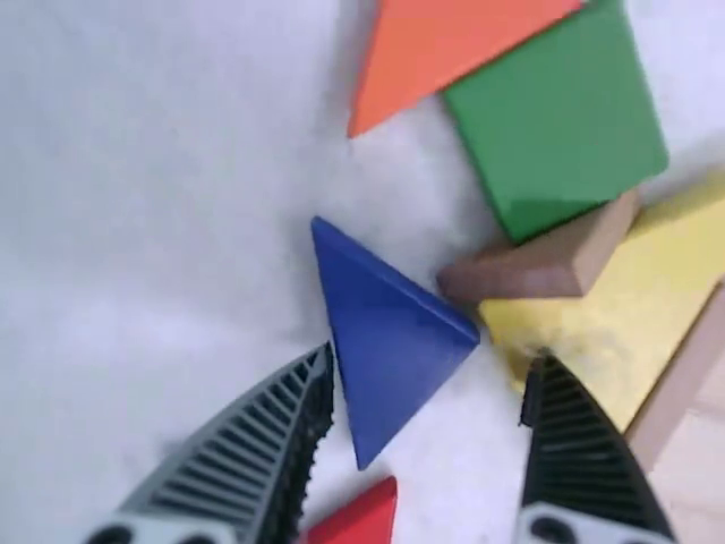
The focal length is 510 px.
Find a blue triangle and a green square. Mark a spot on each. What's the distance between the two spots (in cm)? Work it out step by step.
Blue triangle: pixel (390, 334), depth ≈ 11.2 cm
Green square: pixel (554, 124), depth ≈ 9.4 cm
Gap in the image plane ≈ 5.0 cm
Depth gap = 11.2 − 9.4 = 1.8 cm
Total distance = √(gap in the image plane² + depth gap²) = √(5.0² + 1.8²) = 5.3 cm
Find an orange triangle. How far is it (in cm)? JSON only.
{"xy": [453, 44], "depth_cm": 8.7}
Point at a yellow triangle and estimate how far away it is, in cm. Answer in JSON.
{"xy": [624, 322], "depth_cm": 10.9}
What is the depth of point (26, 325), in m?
0.120
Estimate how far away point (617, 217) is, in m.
0.099
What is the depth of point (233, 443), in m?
0.095
